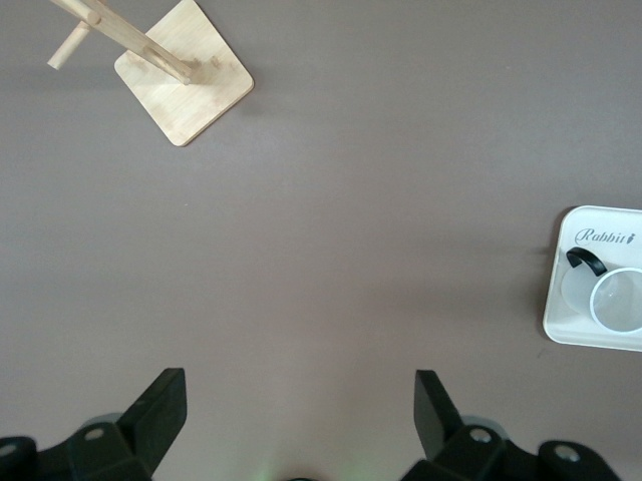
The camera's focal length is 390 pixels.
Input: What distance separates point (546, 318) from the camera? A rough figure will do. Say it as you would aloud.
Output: sixty-one centimetres
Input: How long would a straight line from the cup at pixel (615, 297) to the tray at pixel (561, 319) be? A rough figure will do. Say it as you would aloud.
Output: eight centimetres
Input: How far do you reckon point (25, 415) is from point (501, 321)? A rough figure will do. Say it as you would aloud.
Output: eighty-six centimetres
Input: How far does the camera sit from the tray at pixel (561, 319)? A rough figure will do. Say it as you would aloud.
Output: sixty-one centimetres
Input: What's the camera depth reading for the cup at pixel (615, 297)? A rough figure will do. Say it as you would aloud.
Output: sixty centimetres
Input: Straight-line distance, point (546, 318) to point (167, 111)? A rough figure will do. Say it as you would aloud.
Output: sixty-eight centimetres
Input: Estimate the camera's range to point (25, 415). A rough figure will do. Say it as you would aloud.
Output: seventy-one centimetres
